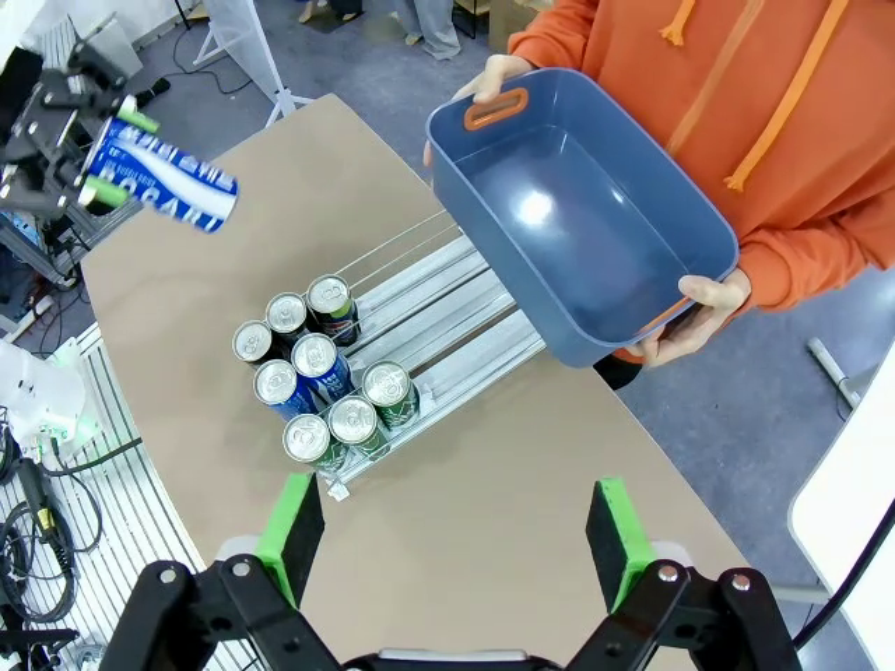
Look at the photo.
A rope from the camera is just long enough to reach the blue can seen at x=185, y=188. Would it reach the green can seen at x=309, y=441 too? no
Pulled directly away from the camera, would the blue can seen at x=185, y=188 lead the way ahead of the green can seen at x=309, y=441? no
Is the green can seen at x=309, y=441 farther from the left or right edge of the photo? right
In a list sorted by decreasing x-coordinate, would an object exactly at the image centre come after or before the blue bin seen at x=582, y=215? after
